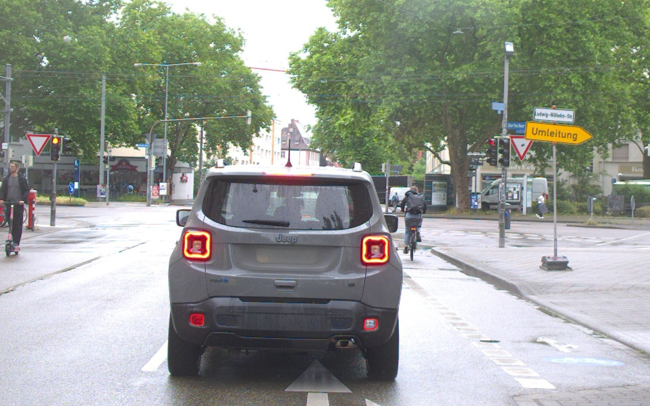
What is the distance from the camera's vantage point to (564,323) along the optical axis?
16.1 meters

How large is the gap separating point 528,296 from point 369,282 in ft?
36.8

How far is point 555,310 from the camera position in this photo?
1839 centimetres

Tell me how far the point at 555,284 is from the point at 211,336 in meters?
12.4

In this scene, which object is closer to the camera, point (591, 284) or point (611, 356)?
point (611, 356)

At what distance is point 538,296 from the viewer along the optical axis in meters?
20.2

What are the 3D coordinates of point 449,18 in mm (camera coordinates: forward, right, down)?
(79180, 7245, -10674)

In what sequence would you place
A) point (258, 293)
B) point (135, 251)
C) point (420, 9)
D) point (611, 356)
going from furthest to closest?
point (420, 9)
point (135, 251)
point (611, 356)
point (258, 293)

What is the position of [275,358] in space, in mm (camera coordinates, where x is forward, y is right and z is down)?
(10180, -375, 1155)

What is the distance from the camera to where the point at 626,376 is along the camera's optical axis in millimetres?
11424

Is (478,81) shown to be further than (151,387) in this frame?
Yes

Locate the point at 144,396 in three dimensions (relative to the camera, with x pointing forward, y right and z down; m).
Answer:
(9.73, -1.29, 1.38)

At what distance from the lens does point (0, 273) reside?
908 inches

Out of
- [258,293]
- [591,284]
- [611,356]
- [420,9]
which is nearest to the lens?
[258,293]

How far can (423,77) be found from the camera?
7964cm

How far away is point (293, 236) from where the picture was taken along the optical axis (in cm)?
989

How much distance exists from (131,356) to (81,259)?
15.6 metres

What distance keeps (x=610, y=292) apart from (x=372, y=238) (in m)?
10.9

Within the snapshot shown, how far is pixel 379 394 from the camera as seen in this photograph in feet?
32.3

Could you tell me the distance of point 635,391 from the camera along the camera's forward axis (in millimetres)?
10611

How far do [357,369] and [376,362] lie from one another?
1.49ft

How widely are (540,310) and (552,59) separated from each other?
2438 inches

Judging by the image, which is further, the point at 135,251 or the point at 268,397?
the point at 135,251
